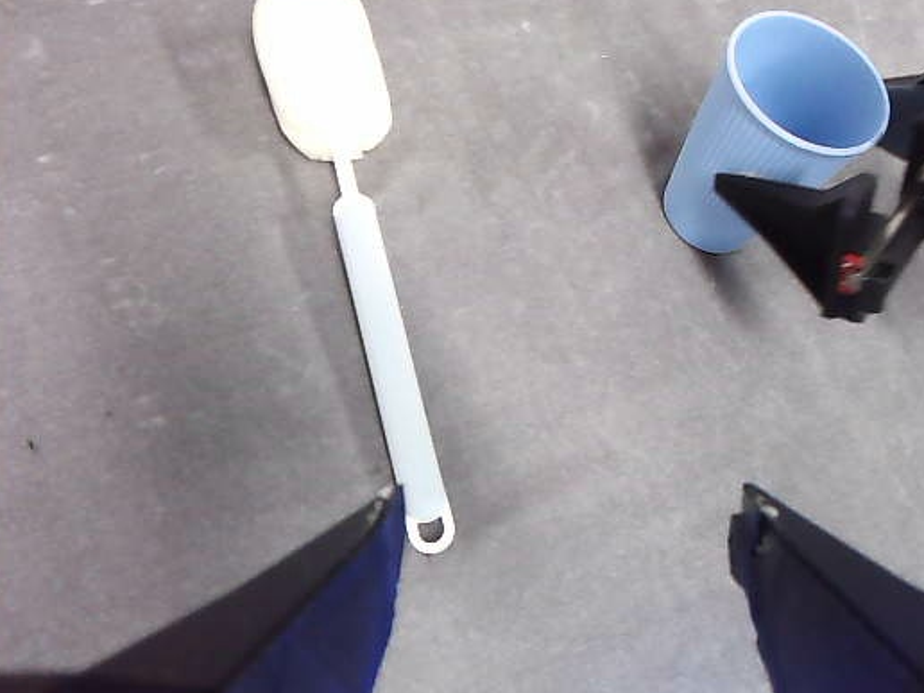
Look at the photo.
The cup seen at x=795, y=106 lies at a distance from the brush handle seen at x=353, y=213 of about 23 centimetres.
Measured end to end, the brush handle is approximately 17 centimetres.
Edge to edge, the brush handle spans 2 centimetres.
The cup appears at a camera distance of 42 centimetres.
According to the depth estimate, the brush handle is 38 centimetres from the camera.
